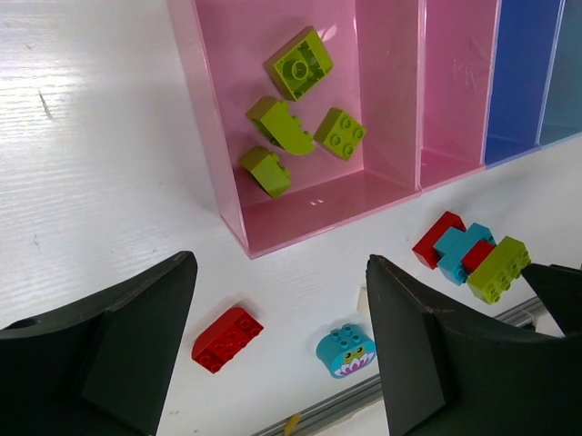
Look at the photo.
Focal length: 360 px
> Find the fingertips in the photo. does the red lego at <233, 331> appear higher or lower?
Lower.
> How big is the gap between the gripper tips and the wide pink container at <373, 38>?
214 millimeters.
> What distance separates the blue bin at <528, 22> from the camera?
310 millimeters.
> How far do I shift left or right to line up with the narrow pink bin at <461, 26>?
Right: 142 millimeters.
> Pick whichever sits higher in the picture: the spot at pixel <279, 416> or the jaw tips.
The jaw tips.
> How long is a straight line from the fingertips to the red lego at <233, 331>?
198 millimeters.
